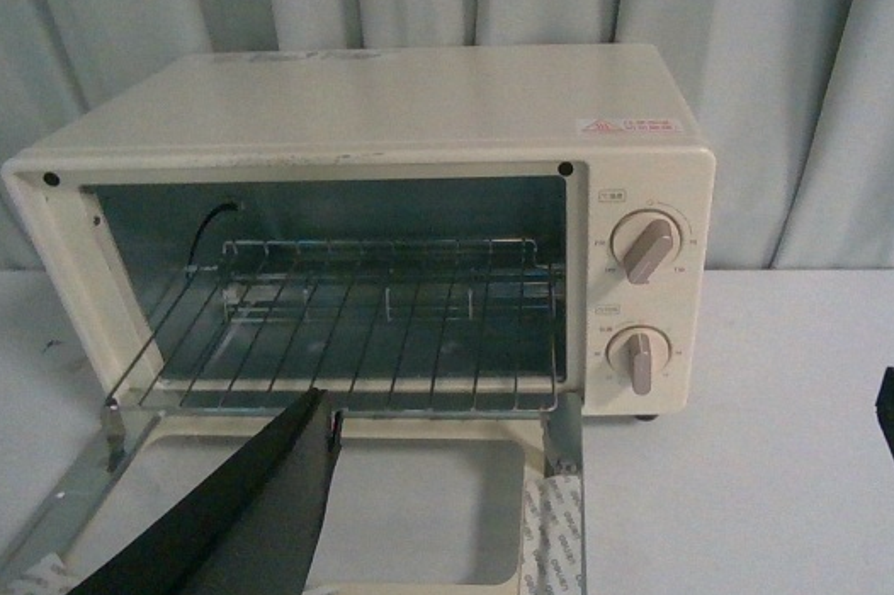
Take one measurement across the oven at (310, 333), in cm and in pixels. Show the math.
True span ≈ 34.1 cm
Edge pixels: (76, 324), (690, 350)
Span in pixels = √((690 − 76)² + (350 − 324)²) = 615 px
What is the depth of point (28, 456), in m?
0.424
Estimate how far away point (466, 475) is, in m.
0.404
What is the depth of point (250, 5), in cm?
48.6
